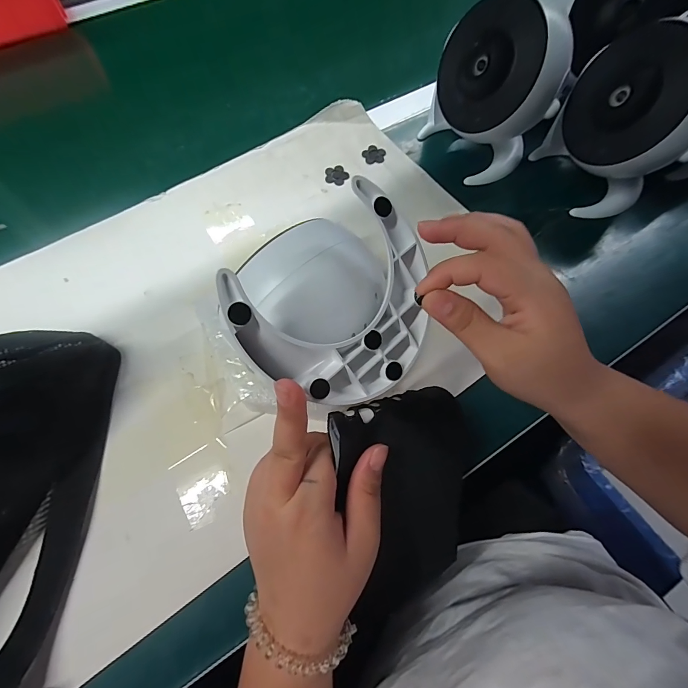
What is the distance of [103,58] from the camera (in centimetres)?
59.1

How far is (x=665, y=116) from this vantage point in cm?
28.9

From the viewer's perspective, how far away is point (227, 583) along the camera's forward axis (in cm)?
24.2

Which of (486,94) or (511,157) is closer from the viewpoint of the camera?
(486,94)

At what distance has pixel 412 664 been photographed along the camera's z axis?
0.773 ft

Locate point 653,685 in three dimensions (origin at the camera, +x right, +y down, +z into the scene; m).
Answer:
(0.144, 0.158, 0.165)

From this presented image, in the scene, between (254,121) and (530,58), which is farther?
(254,121)

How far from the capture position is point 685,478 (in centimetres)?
22.0

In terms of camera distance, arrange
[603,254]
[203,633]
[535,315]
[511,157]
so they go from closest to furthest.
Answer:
[535,315], [203,633], [603,254], [511,157]

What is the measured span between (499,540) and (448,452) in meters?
0.184

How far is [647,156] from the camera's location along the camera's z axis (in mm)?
311

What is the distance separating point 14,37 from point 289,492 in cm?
72.3

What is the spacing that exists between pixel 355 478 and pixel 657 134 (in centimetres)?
36.9

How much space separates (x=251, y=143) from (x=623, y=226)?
0.413 m

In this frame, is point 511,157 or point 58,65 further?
point 58,65

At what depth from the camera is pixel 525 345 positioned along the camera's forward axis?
187 millimetres

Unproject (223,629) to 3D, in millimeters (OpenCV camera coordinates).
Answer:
(-78, 186, 232)

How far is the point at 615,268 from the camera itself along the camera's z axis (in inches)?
13.51

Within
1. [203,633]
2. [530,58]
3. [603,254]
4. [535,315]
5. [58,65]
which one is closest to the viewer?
[535,315]

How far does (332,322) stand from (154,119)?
43.1 centimetres

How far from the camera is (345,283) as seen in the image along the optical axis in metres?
0.206

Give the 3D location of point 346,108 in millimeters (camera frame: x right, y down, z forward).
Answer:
(2, -276, 418)

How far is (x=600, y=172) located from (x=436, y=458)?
32.5 cm
